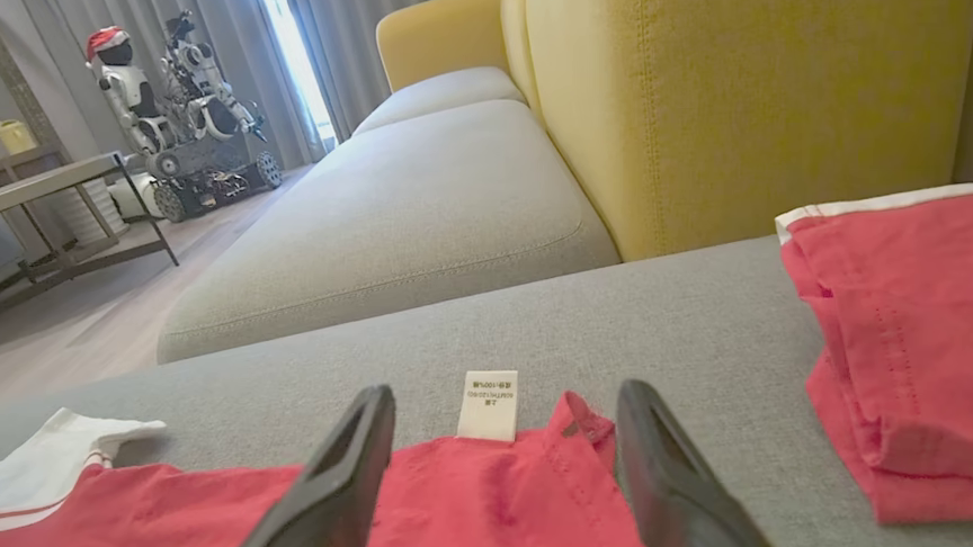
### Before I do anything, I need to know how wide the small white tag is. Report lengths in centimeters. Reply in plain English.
The small white tag has a width of 2.6 cm.

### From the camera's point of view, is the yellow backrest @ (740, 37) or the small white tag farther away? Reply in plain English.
For the small white tag versus the yellow backrest @ (740, 37), the deeper object is the yellow backrest.

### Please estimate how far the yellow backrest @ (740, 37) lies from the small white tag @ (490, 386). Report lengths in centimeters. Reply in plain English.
The distance from the yellow backrest @ (740, 37) to the small white tag @ (490, 386) is 37.8 cm.

